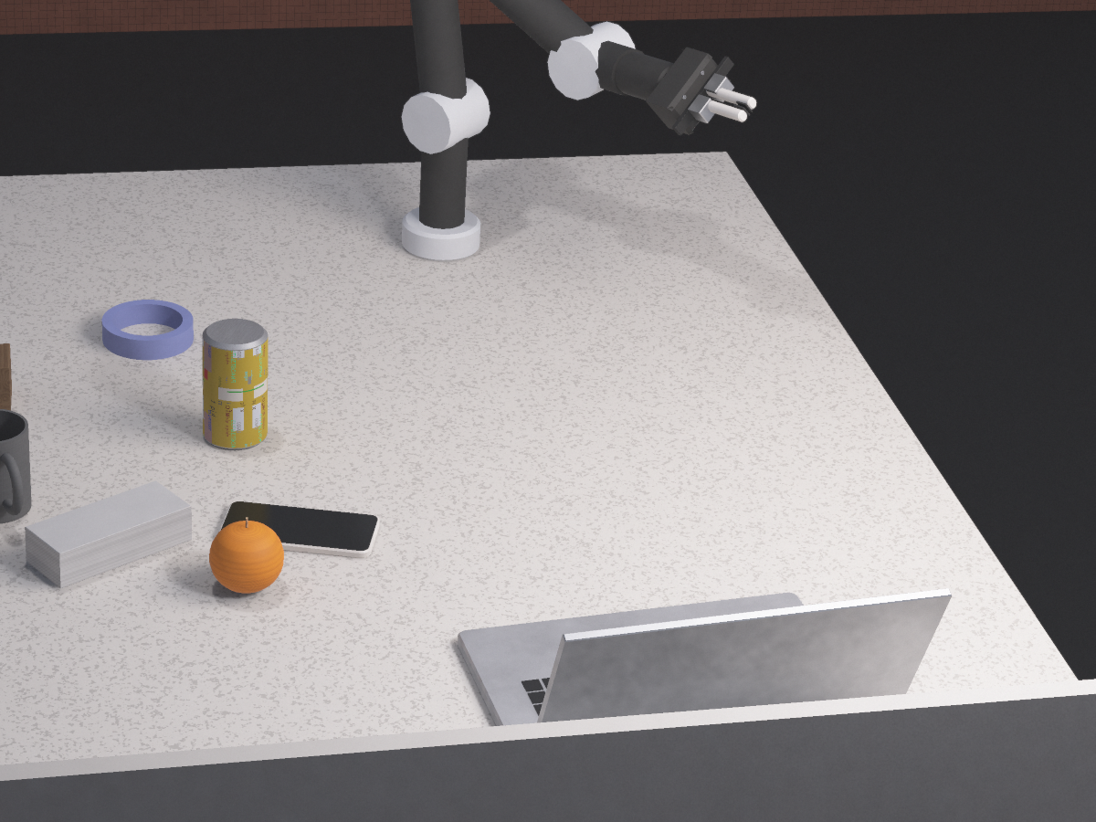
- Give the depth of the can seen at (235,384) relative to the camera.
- Approx. 9.1 ft.
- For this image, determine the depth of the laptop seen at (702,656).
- Approx. 7.3 ft.
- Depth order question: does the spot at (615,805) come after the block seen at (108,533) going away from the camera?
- No.
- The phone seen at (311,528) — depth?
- Approx. 8.7 ft.
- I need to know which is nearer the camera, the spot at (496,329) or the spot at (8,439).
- The spot at (8,439).
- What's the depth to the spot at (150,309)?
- Approx. 9.9 ft.
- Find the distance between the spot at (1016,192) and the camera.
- Approx. 18.8 ft.
